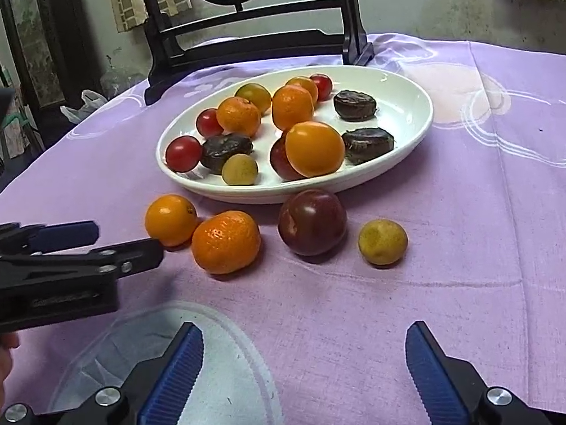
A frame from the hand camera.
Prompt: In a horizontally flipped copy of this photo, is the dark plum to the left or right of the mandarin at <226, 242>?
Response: left

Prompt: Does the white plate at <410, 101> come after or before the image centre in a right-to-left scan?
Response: before

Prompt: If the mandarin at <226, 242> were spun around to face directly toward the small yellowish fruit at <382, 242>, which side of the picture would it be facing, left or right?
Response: right

